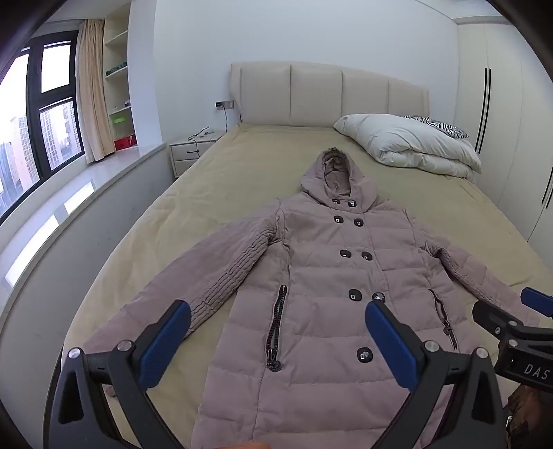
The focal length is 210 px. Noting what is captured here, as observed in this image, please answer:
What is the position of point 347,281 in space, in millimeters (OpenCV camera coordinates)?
(131, 80, 371)

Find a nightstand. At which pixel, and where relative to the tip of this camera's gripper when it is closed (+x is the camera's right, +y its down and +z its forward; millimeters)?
[194, 152], offset (-720, -796, 1542)

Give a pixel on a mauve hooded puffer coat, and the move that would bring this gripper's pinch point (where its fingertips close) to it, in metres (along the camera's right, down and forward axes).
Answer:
(328, 276), offset (0.098, 0.035, 0.249)

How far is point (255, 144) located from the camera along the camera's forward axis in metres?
1.197

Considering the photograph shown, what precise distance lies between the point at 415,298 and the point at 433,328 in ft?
0.259

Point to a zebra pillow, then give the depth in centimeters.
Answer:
(439,125), 103.2 centimeters

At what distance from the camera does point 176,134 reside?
1827 millimetres

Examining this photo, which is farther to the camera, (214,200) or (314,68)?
(314,68)

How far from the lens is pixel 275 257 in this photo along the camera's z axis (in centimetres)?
41.5

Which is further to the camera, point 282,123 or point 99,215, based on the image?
point 282,123

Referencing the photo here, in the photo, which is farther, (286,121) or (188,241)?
(286,121)

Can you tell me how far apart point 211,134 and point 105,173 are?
101.7 cm

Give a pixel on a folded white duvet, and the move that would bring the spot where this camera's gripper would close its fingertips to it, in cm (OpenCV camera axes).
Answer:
(408, 145), offset (72.0, -53.8, 78.1)

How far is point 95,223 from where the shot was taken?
1.011 meters

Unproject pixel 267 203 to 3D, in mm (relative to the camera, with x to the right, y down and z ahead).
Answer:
(-25, -103, 634)

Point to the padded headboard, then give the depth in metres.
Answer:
[325,93], 1.491 metres

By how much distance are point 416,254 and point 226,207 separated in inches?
21.06

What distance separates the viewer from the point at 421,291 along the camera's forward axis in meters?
0.360

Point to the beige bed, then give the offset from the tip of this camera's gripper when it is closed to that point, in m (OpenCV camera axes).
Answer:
[214,193], offset (-0.208, -0.189, 0.566)

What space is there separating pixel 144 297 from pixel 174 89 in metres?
2.165

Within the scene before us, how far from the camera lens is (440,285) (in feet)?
1.202

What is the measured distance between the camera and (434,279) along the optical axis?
0.382m

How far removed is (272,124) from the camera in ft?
5.528
